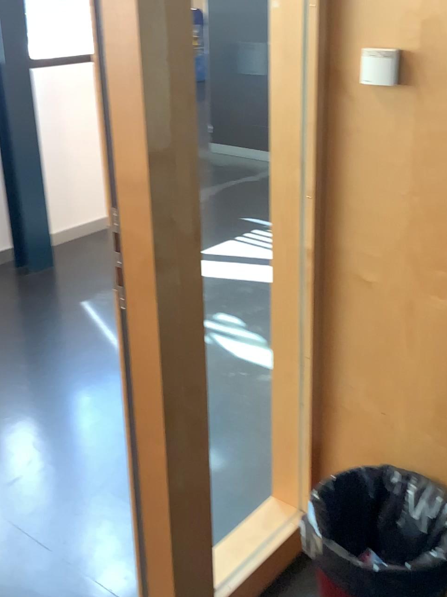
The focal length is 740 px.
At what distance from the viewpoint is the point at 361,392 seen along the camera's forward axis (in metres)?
1.97

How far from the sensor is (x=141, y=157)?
1.43 metres

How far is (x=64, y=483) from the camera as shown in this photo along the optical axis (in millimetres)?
2506

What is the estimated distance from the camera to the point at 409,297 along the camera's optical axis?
178cm

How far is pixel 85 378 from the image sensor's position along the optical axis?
10.2ft

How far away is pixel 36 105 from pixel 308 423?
297cm

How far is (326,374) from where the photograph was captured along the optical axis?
79.3 inches

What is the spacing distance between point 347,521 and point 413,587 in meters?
0.28

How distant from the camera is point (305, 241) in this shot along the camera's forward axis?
73.7 inches

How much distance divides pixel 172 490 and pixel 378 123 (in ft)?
3.08

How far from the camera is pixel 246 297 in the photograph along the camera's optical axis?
6.73 ft

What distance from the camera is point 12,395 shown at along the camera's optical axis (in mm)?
3021

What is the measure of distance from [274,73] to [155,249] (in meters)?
0.60

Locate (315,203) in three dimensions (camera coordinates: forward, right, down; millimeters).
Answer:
(1829, 229, -236)

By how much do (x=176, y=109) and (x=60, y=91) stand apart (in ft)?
11.2

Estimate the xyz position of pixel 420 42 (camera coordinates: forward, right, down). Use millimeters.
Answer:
(1543, 421, -546)

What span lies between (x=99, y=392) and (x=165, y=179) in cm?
174

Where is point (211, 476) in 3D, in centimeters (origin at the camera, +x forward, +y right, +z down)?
(228, -4, 53)
